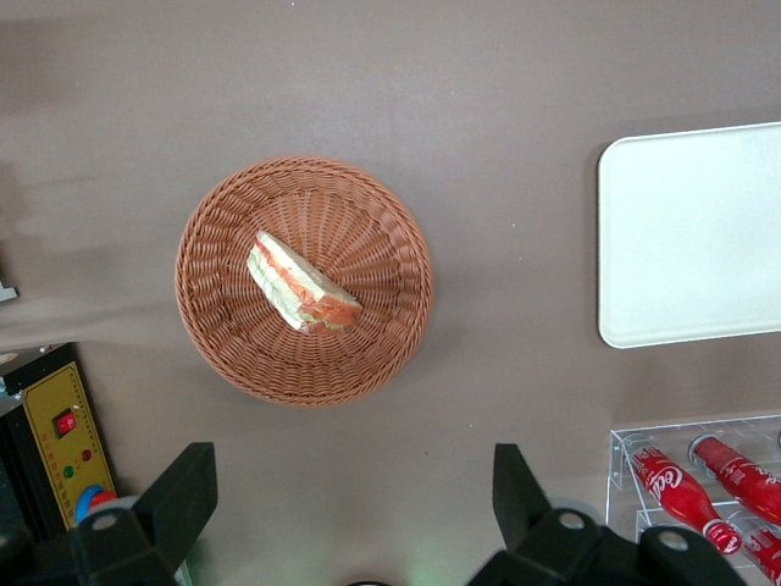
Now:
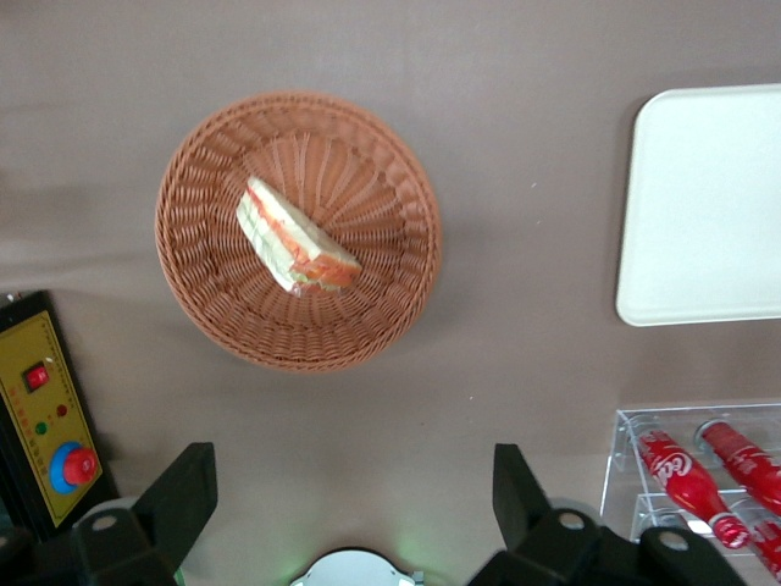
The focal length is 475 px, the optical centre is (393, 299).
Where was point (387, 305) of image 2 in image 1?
[387, 341]
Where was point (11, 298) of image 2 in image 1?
[43, 351]
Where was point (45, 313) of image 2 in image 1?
[73, 363]
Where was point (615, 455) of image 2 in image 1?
[613, 475]
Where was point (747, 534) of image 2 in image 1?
[741, 540]
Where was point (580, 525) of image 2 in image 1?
on the gripper
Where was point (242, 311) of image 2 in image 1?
[253, 353]
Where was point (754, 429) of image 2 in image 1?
[746, 443]
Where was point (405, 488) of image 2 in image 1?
[414, 519]
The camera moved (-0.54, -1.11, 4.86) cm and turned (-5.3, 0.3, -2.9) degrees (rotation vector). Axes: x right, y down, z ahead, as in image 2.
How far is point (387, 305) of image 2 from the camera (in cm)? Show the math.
Match in image 1: (387, 341)
Lens distortion: small
Without the rotation = (387, 341) rotated by (5.3, -0.3, 2.9) degrees = (384, 297)
Parallax in y = 297 - 305 = -8 px, too small to triangulate
Estimated depth ≈ 53.8 cm
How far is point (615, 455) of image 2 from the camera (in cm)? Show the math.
Match in image 1: (613, 475)
Lens distortion: small
Without the rotation = (613, 475) rotated by (5.3, -0.3, 2.9) degrees = (596, 437)
Parallax in x = 596 - 615 = -19 px
Pixels from centre = 596 - 393 = 203 px
Depth = (focal length · move right - pixels from centre · move ahead) / parallax = (475 · (-0.54) - 203 · 4.86) / (-19) = (-256.5 - 986.58) / (-19) = -1243.08 / (-19) = 65.4 cm
